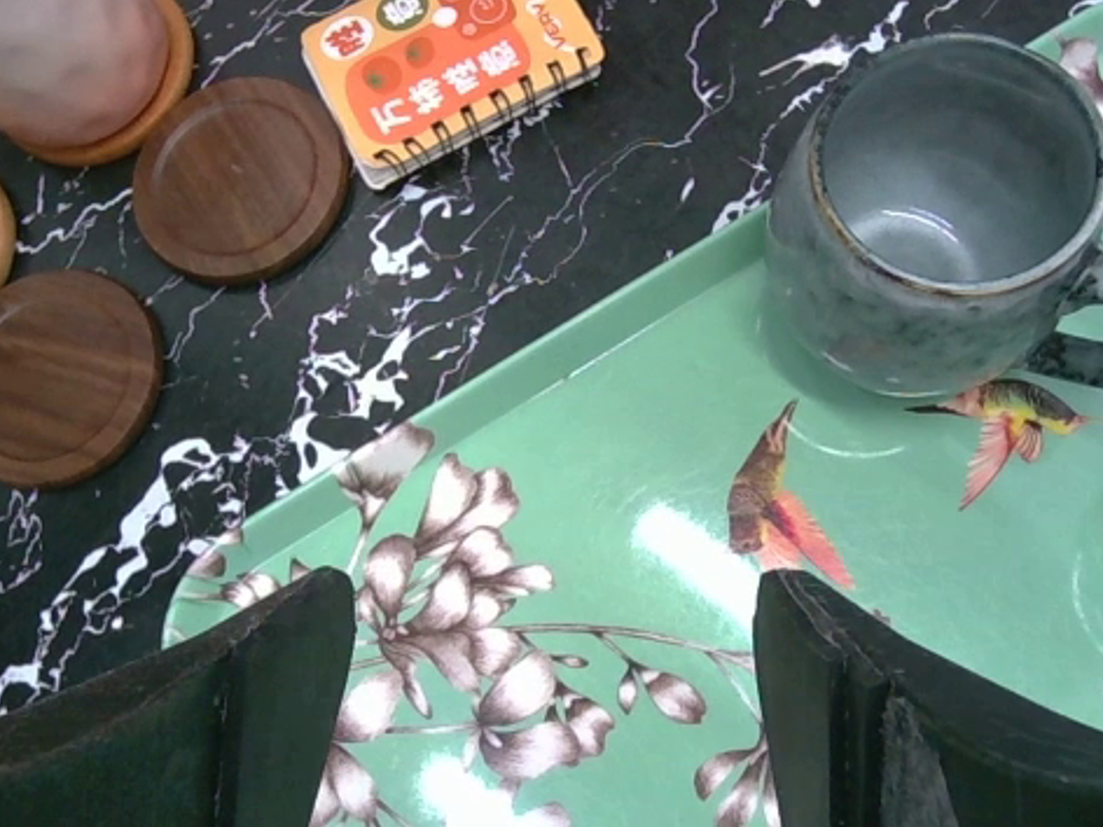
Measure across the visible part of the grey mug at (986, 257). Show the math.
Actual span ≈ 9.6 cm
Edges: (981, 35), (989, 378)
Apparent span = √((989 - 981)² + (378 - 35)²) = 343 px
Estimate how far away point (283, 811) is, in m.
0.114
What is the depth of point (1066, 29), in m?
0.330
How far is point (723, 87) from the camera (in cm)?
35.9
